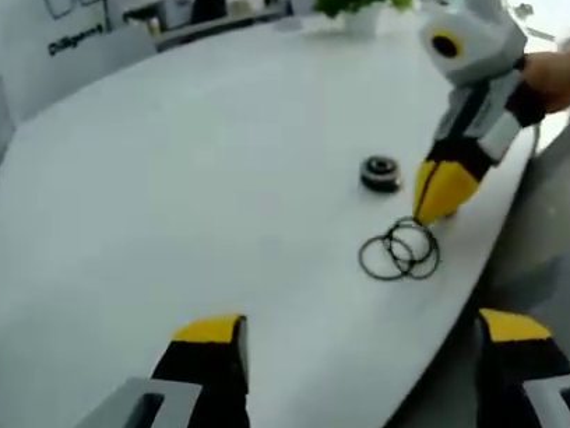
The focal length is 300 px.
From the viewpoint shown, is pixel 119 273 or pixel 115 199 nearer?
pixel 119 273

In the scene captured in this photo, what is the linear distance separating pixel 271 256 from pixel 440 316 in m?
0.140

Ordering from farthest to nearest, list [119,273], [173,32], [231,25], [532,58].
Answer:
[231,25] > [173,32] > [119,273] > [532,58]

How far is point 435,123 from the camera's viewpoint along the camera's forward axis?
1.210 ft

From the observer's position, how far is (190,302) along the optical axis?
221 millimetres

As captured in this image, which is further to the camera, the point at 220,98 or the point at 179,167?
the point at 220,98

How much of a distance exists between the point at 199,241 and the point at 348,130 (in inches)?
9.32

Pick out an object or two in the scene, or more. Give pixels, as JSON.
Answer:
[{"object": "rings", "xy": [398, 251]}]

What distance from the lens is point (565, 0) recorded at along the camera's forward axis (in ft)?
6.276

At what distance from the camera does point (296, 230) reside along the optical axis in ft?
0.862

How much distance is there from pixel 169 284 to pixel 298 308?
11.1 centimetres

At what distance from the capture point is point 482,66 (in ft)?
0.525

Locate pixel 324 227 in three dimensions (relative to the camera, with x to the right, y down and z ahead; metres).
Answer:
(0.035, 0.012, 0.260)

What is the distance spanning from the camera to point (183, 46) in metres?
0.998

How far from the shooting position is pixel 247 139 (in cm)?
38.7

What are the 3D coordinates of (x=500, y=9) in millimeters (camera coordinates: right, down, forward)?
(147, -147, 132)

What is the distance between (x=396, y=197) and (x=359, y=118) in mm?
175

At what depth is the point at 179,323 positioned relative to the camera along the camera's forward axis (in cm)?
20.9
